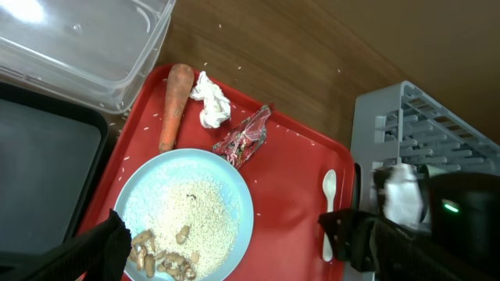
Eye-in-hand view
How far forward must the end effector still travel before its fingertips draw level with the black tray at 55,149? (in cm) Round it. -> About 19 cm.
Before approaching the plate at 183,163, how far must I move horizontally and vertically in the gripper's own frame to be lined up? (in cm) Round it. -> It's 9 cm to the left and 11 cm down.
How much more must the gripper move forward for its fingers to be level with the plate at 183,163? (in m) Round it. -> It's 0.23 m.
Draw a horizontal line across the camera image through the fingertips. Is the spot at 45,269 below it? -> Yes.
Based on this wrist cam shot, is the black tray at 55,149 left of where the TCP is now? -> Yes.
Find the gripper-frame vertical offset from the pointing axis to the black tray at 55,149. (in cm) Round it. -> It's 7 cm down in the gripper's frame.
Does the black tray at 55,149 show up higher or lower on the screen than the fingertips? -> In the picture, the black tray at 55,149 appears higher than the fingertips.
